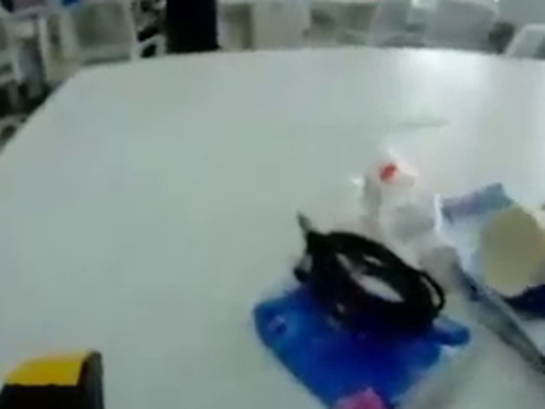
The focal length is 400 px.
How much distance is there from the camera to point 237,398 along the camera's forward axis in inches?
8.81

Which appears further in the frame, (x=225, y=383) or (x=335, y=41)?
(x=335, y=41)

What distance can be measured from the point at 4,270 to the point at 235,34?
322.3 cm

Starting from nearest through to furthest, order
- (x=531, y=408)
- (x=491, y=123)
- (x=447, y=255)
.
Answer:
(x=531, y=408)
(x=447, y=255)
(x=491, y=123)

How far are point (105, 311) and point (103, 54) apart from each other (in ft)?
7.919

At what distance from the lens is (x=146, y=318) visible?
279 mm

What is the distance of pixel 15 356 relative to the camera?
23.9 cm

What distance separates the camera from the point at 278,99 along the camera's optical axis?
68.4 centimetres

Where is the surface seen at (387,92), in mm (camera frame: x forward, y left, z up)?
(729, -223, 221)

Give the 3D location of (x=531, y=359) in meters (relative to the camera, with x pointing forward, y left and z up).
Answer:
(0.222, -0.179, -0.115)

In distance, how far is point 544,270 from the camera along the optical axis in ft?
0.715

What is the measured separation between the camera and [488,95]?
0.743 metres

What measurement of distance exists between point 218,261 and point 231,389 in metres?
0.125

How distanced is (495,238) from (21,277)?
0.400 m

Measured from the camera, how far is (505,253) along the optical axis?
0.239 m

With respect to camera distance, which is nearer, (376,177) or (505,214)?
(505,214)

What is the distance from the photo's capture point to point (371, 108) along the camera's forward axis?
64.2 cm
